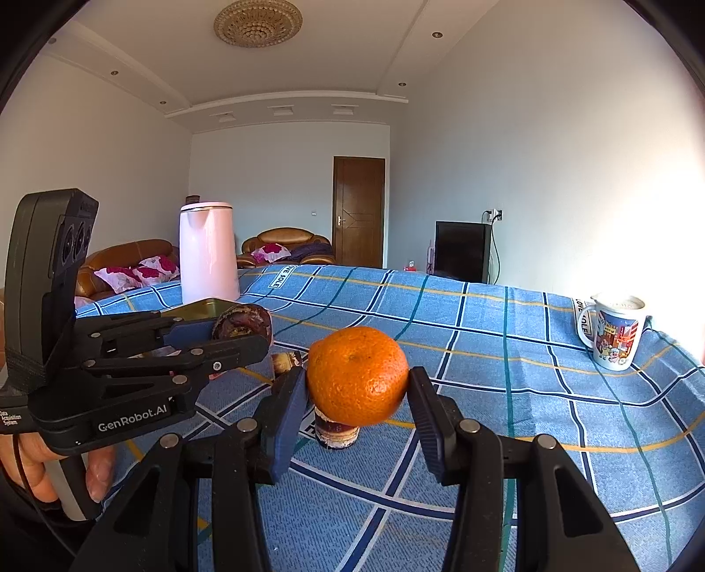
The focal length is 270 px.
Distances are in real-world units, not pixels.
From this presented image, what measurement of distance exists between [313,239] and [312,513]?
4.008m

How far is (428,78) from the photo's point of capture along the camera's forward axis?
2268 mm

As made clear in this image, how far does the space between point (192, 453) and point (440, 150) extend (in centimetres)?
290.7

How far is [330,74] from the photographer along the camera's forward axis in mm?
2464

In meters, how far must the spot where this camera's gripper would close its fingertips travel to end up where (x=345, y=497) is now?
0.086

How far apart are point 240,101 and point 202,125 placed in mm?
1064

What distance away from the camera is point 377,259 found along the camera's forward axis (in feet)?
15.568

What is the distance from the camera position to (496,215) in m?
1.567

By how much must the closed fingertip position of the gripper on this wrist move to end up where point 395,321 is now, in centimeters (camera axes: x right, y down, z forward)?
(6.4, -0.6, 30.6)

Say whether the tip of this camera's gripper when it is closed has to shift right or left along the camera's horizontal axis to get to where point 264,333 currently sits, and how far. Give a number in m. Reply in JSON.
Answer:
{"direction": "left", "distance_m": 0.058}

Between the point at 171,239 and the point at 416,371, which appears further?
the point at 171,239

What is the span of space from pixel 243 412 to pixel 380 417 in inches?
6.39

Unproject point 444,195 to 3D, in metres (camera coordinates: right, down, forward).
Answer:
(0.853, -1.034, 2.352)

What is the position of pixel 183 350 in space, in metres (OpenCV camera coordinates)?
(-0.088, 0.024, 0.117)

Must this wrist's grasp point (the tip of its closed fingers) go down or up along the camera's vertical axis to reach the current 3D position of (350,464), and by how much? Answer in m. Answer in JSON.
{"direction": "down", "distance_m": 0.078}

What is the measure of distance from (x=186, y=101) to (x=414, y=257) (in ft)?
13.128

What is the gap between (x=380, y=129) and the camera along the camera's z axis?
4.033 meters

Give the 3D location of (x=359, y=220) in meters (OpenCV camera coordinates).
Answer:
(0.062, -1.416, 4.511)

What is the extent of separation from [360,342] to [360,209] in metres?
4.639

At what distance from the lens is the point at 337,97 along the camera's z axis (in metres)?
2.993

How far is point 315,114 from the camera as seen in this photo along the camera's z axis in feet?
11.654

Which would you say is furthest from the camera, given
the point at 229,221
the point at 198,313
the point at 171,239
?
the point at 171,239

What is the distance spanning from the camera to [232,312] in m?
0.160

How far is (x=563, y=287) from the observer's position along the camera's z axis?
3.464 feet

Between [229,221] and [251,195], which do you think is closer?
[229,221]

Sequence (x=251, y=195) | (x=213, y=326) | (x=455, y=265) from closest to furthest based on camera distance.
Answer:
(x=213, y=326) < (x=455, y=265) < (x=251, y=195)

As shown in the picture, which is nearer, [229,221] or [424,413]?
[424,413]
